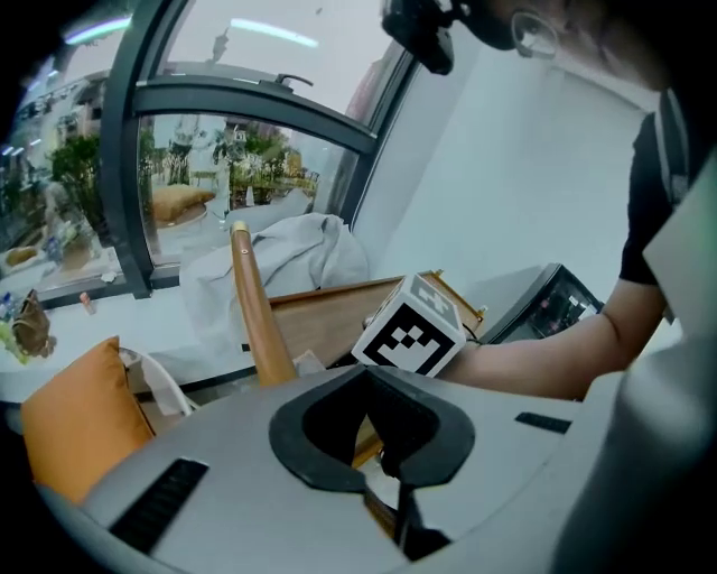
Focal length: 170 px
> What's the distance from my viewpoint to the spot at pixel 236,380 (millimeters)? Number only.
631
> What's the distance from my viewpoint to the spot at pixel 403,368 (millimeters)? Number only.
121
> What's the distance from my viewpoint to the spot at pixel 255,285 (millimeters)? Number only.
149
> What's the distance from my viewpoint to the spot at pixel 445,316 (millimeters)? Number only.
121
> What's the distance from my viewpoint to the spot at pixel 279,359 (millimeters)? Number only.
112
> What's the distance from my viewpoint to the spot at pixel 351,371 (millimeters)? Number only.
95
